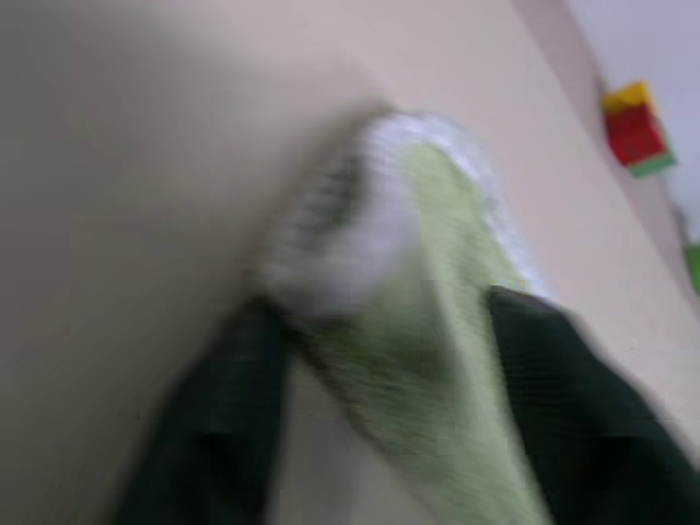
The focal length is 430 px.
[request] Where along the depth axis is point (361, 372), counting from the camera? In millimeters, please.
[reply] About 93 mm.
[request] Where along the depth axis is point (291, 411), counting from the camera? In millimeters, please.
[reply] About 82 mm.
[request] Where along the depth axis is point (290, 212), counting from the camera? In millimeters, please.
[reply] About 91 mm.
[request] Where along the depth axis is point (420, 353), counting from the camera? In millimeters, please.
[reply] About 97 mm.
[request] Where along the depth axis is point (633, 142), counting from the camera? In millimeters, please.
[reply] About 397 mm.
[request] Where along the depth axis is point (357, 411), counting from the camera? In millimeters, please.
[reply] About 95 mm.
